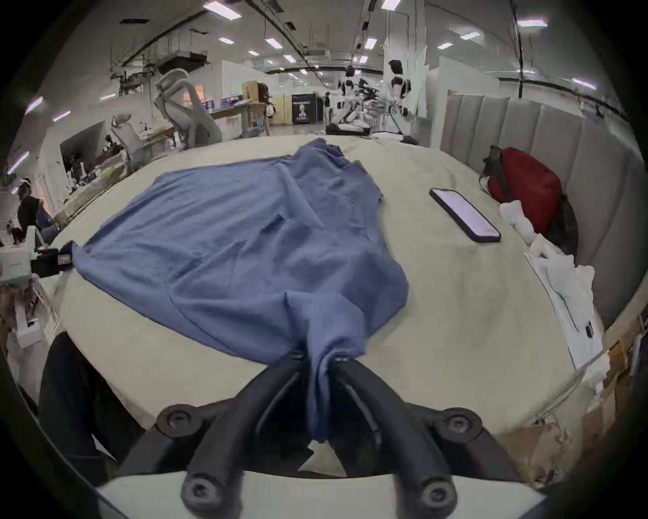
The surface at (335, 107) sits 2875 mm from the camera.
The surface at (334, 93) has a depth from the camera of 2676 mm.
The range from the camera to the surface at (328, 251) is 173 mm.
